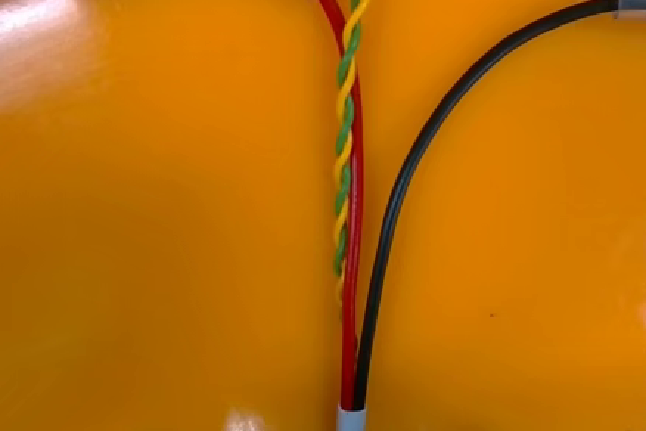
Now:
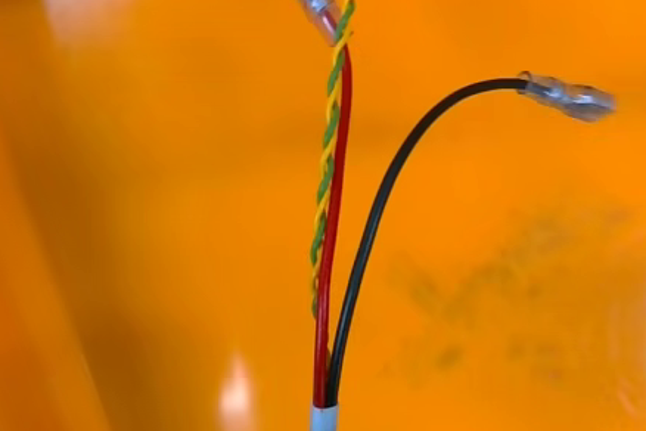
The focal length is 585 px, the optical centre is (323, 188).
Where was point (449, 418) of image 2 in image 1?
out of view
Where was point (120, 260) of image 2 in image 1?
out of view
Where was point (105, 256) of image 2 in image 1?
out of view
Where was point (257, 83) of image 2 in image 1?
[91, 286]
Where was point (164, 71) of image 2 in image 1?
out of view
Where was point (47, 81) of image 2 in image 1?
out of view
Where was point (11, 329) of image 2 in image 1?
out of view
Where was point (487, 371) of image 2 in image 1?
out of view
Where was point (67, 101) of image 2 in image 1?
out of view
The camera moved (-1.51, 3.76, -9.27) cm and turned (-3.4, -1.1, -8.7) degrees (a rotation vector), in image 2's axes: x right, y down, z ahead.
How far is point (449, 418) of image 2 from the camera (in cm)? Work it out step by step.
Same point in image 1: out of view, so can't triangulate
Estimated depth: about 22.3 cm
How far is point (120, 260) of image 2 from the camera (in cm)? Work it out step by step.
Same point in image 1: out of view, so can't triangulate
Estimated depth: about 21.0 cm
